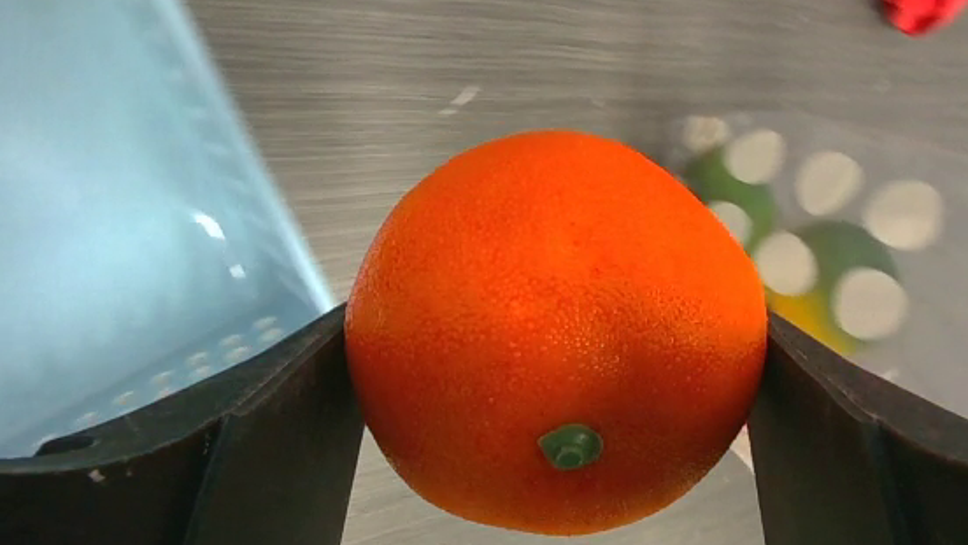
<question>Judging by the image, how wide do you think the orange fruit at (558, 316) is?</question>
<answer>The span of the orange fruit at (558, 316) from edge to edge is 0.069 metres.</answer>
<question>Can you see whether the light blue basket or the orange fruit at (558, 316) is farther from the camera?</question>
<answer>Between the light blue basket and the orange fruit at (558, 316), the one lying at greater depth is the light blue basket.</answer>
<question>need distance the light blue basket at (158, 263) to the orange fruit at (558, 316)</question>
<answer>The distance from the light blue basket at (158, 263) to the orange fruit at (558, 316) is 0.251 metres.</answer>
